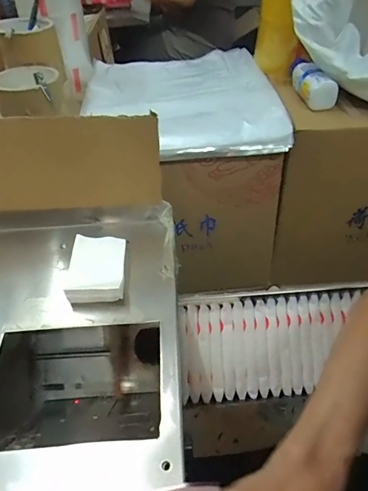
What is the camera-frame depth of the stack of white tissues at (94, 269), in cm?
47.3
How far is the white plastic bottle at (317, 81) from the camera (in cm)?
64.5
